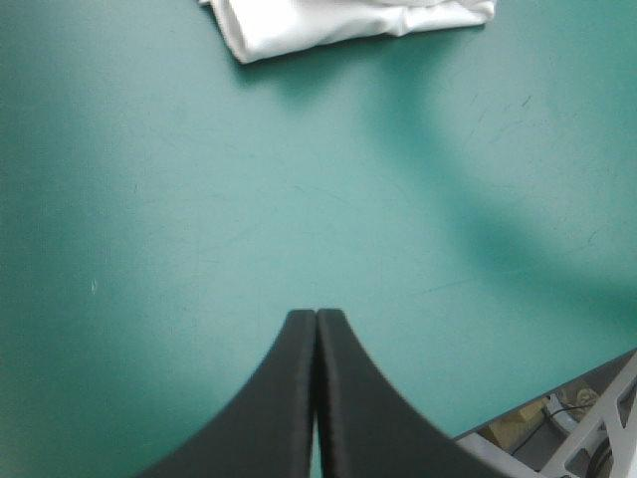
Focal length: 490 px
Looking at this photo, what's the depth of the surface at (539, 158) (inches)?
16.9 in.

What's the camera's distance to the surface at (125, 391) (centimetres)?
29.4 cm.

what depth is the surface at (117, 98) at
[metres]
0.357 m.

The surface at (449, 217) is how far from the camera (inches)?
15.3 in.

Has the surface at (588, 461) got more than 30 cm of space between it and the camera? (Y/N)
Y.

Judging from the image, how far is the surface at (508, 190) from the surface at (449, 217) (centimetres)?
6.3 cm.

